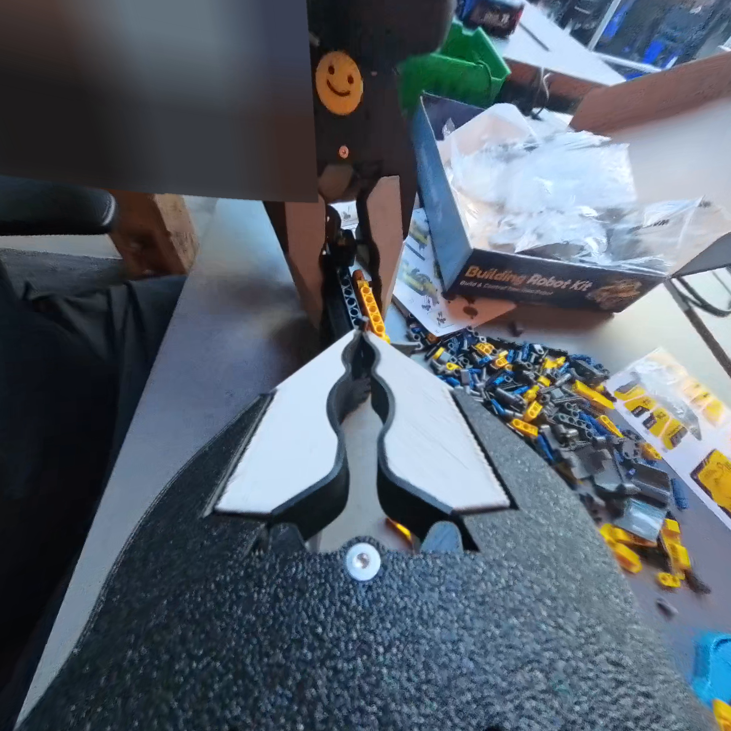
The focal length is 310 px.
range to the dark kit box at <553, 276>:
0.304 m.
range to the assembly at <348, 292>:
0.202 m.
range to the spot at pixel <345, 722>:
0.037 m.
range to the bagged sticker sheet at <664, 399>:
0.309 m.
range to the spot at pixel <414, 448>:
0.078 m.
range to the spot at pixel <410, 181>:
0.199 m.
